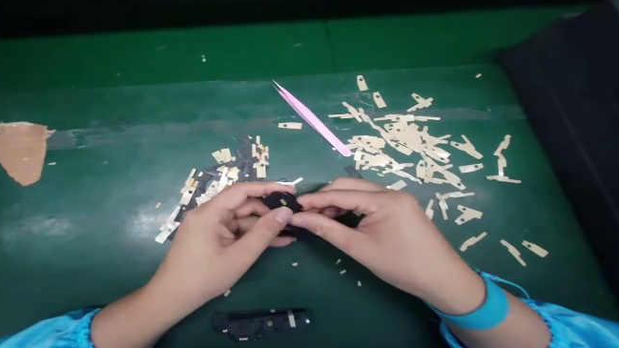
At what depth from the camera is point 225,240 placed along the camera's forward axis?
0.749 ft

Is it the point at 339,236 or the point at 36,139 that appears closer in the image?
the point at 339,236

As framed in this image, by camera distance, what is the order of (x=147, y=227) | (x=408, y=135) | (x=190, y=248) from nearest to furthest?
(x=190, y=248), (x=147, y=227), (x=408, y=135)

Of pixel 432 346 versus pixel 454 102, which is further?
pixel 454 102

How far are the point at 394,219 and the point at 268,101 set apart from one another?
0.207m

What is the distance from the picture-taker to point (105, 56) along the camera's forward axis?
0.335 m

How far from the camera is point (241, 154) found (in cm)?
31.2

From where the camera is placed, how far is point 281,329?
10.55 inches

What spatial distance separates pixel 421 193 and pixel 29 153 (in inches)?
16.28

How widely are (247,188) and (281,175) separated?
8.1 cm

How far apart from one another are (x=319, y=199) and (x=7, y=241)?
30.1 centimetres

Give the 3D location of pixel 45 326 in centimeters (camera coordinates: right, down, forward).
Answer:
(-20.0, 15.5, 21.1)

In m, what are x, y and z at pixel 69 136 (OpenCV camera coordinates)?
(-0.258, -0.054, 0.288)

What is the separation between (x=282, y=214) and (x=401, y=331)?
7.19 inches

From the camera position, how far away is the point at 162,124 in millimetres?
306

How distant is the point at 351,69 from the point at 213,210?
0.264 m

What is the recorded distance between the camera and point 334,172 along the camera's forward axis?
1.068ft

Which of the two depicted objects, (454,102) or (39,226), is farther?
(454,102)

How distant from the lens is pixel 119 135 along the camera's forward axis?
298 millimetres

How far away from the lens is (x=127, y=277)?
10.57 inches

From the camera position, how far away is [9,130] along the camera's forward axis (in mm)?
281

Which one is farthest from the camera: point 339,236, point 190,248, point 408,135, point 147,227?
point 408,135

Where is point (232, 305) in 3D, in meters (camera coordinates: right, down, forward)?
(-0.071, 0.159, 0.280)
